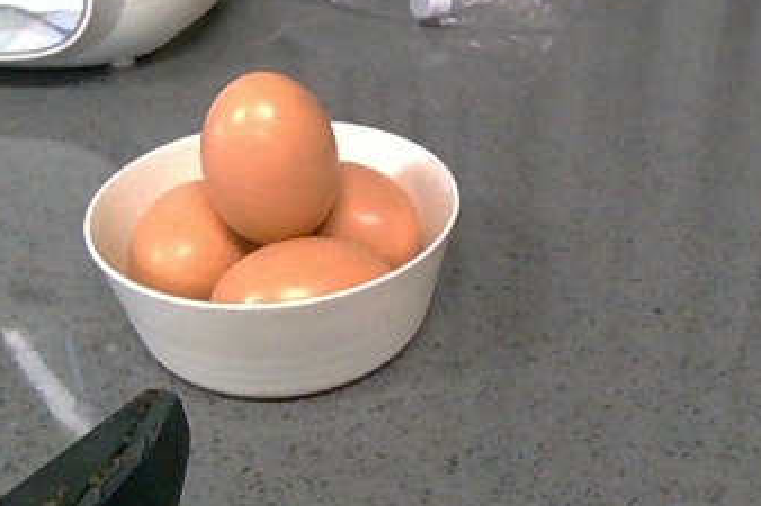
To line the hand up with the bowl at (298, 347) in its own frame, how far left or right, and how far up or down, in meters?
0.056 m to the left / 0.091 m down
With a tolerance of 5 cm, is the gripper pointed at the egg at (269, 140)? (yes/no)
no
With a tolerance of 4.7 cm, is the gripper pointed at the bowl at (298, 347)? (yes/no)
no
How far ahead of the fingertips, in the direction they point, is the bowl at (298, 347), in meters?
0.128 m
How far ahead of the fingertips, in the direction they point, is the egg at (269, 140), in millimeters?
167 mm
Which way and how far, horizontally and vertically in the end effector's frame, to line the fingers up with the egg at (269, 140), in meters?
0.066 m to the left / 0.044 m down
